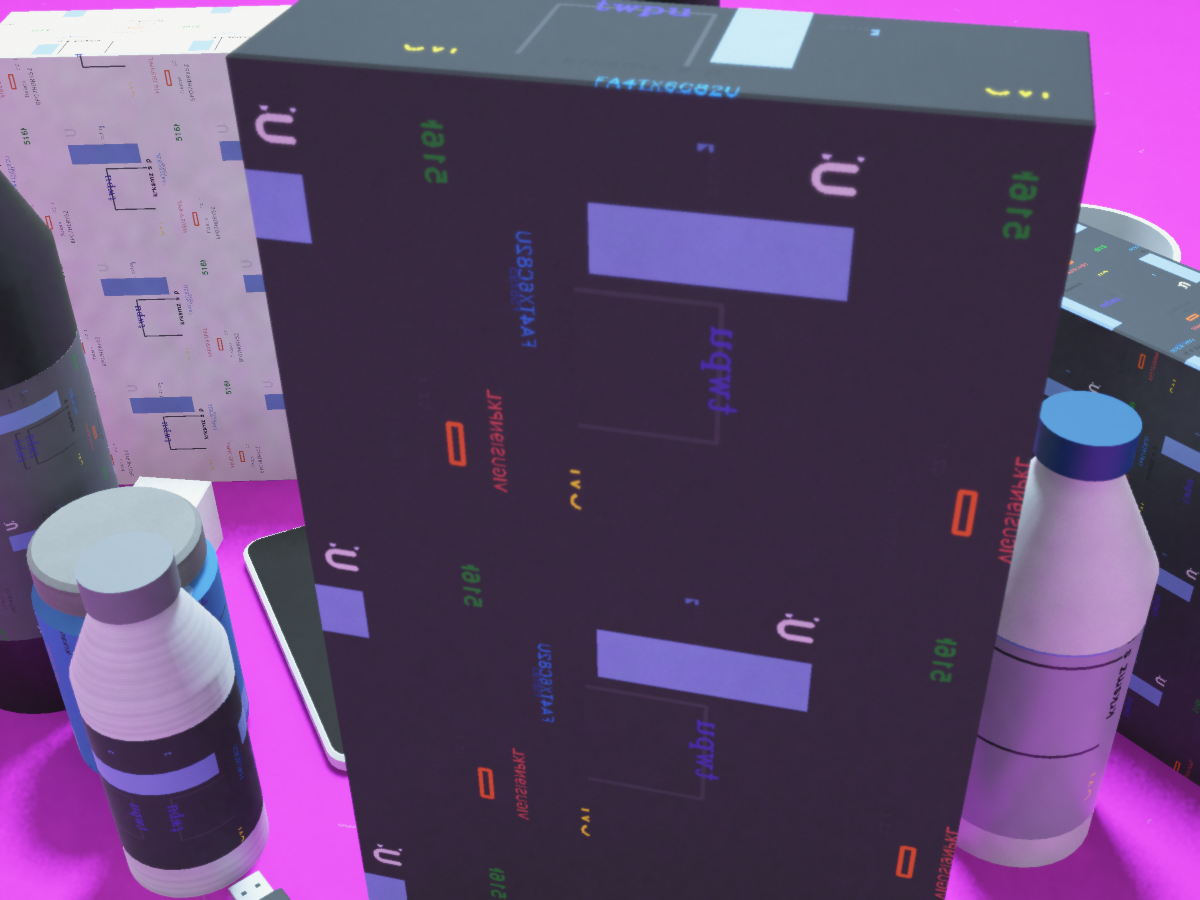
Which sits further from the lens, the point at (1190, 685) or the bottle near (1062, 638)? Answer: point at (1190, 685)
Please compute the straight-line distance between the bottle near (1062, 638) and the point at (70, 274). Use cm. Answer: 44.5
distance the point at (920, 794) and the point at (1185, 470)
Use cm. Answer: 17.3
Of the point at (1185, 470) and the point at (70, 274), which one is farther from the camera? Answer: point at (70, 274)
